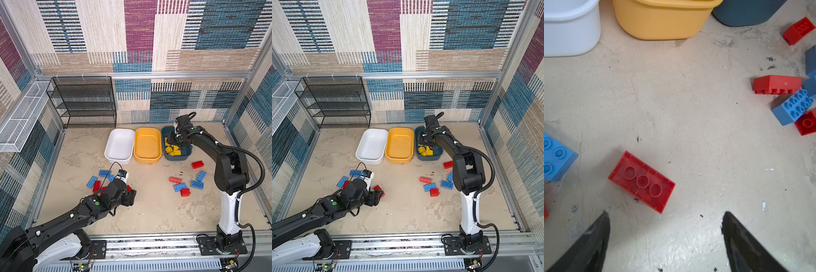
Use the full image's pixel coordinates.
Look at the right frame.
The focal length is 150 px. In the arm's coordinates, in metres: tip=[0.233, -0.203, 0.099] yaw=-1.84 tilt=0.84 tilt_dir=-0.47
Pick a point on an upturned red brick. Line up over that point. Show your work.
Upturned red brick: pixel (641, 181)
Where the gripper would land: (650, 208)
Gap right in the picture ~ -0.009 m
Gap up in the picture ~ 0.025 m
Picture right, in the arm's axes = (cos(yaw), sin(yaw)) = (cos(-1.84), sin(-1.84)) = (-0.266, -0.964)
Picture up, in the arm's axes = (-sin(yaw), cos(yaw)) = (0.964, -0.266)
Move = gap right * picture right + gap up * picture up = -0.009 * (-0.266, -0.964) + 0.025 * (0.964, -0.266) = (0.026, 0.002) m
Target = tip + move = (0.233, -0.203) + (0.026, 0.002) = (0.259, -0.201) m
Length of the move = sqrt(0.026**2 + 0.002**2) = 0.026 m
Lined up before moving (within 0.02 m)? 0.026 >= 0.02, so no
